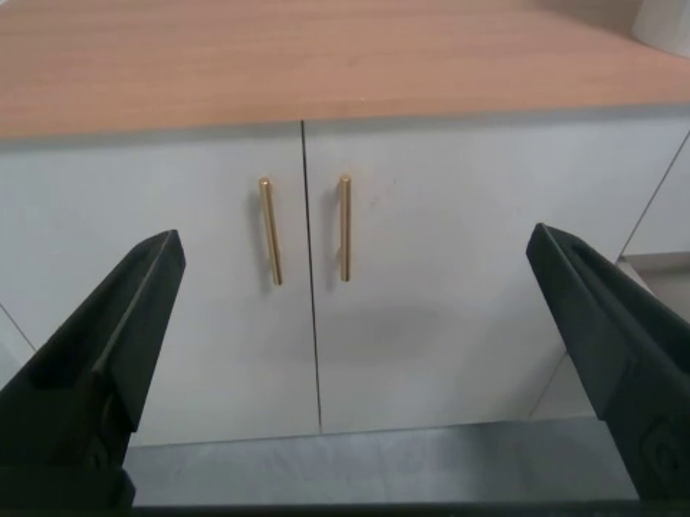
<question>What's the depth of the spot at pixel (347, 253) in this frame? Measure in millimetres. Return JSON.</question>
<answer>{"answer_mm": 540}</answer>
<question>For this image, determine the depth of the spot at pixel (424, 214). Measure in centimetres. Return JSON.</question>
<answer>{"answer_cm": 55}</answer>
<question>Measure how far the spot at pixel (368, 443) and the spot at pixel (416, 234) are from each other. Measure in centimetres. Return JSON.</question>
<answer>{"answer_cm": 63}</answer>
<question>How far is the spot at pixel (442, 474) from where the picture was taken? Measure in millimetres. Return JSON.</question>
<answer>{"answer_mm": 985}</answer>
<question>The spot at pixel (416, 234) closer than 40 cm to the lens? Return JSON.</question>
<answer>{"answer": false}</answer>
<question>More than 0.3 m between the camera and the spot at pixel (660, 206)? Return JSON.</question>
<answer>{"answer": true}</answer>
